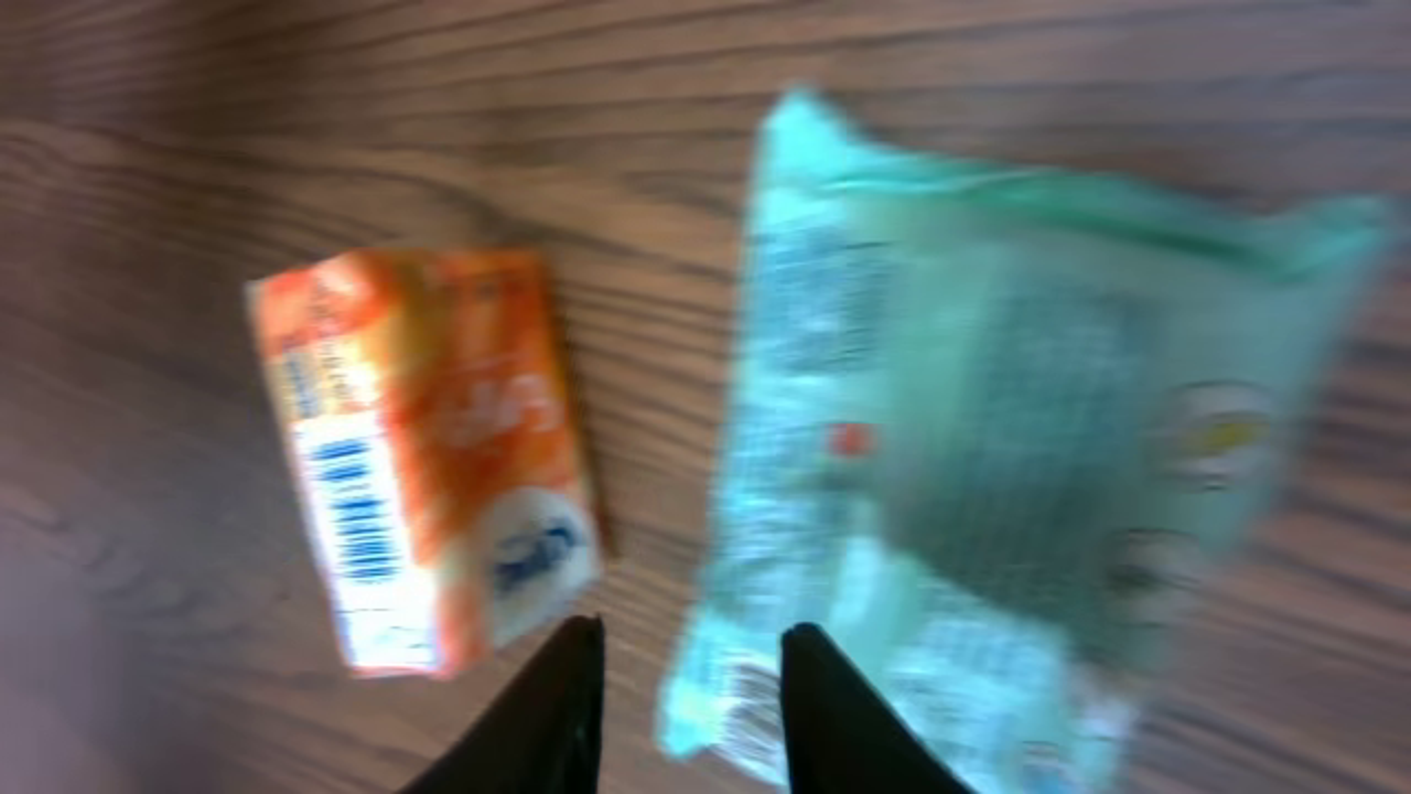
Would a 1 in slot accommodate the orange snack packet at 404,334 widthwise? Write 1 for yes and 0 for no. 0
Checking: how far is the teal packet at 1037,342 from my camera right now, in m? 0.090 m
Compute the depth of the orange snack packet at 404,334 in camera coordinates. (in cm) 12.2 cm
